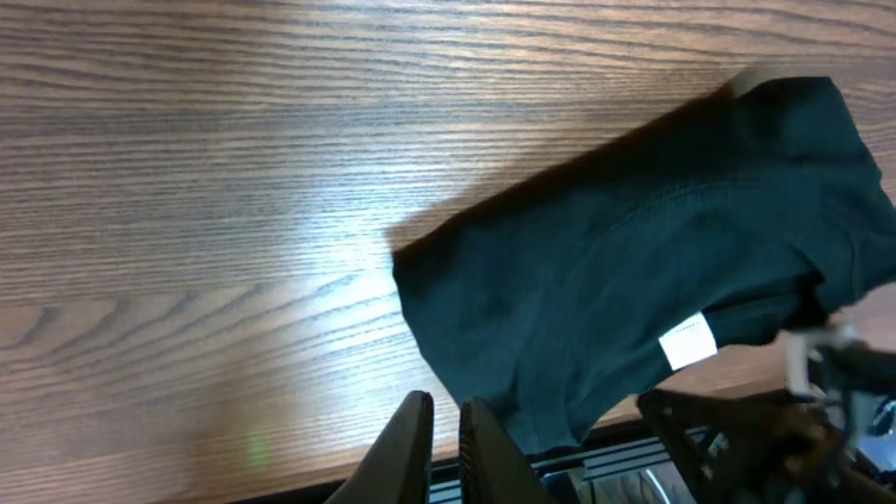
Grasp planning: width of the white label located at [689, 342]?
Approximately 2.6 centimetres.
Does the white label located at [689, 342] or the fabric located at [723, 217] sit farther from the camera?
The white label sits farther back.
Give me the direct distance from the white label located at [689, 342] to the fabric located at [723, 217].
They're about 7.1 centimetres apart.
